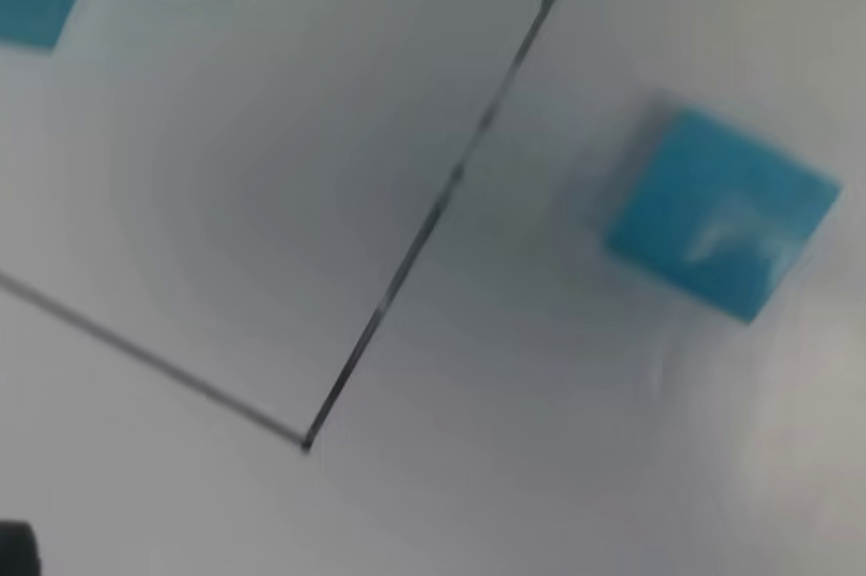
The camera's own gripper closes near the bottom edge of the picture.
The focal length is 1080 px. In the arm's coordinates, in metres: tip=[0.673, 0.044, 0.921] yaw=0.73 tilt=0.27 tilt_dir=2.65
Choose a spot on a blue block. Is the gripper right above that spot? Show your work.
Blue block: at (724, 213)
Spot straight below the gripper: (514, 308)
Gap right in the image ≈ 0.050 m
Gap up in the image ≈ 0.029 m
Image right, in the arm's axes = (cos(yaw), sin(yaw)) = (cos(0.73), sin(0.73)) = (0.745, 0.667)
Image up, in the arm's axes = (-sin(yaw), cos(yaw)) = (-0.667, 0.745)
Move = gap right * image right + gap up * image up = 0.050 * (0.745, 0.667) + 0.029 * (-0.667, 0.745) = (0.018, 0.055) m
Goal = tip + move = (0.673, 0.044) + (0.018, 0.055) = (0.691, 0.099) m
Distance to move = sqrt(0.018^2 + 0.055^2) = 0.058 m
Lined up (within 0.02 m)? 0.058 >= 0.02, so no
